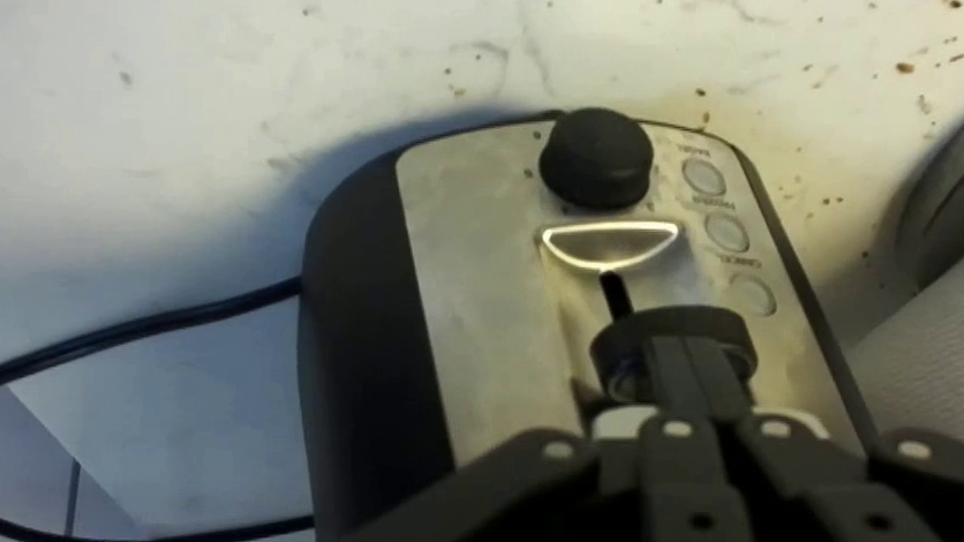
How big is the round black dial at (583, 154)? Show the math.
Real span ~ 2.8 cm
Edges: (547, 141), (649, 179)
Span in pixels = sqrt((649 - 547)**2 + (179 - 141)**2) = 109 px
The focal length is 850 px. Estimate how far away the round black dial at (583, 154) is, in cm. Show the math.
Distance = focal length * real span / span in pixels = 850 * 2.8 / 109 = 21.8 cm
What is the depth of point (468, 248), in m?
0.21
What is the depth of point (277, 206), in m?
0.26
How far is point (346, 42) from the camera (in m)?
0.22
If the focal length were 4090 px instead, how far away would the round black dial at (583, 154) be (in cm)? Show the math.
Distance = focal length * real span / span in pixels = 4090 * 2.8 / 109 = 105.1 cm
